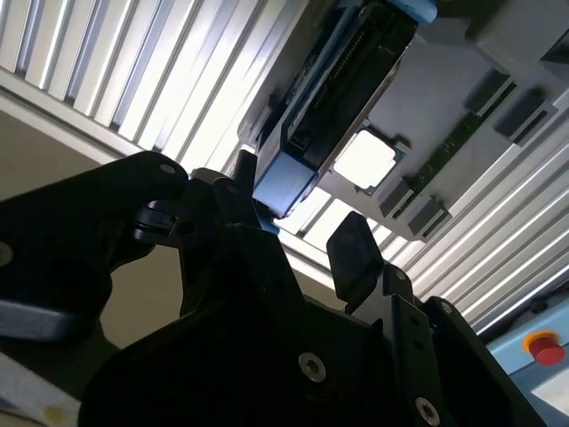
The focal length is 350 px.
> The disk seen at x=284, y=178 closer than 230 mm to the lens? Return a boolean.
True
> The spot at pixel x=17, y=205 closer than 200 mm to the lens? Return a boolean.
True
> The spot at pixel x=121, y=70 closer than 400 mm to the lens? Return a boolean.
True
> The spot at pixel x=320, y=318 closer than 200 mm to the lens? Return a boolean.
True
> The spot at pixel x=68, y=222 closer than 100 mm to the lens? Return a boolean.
True
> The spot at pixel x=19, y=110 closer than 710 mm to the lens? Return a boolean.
True
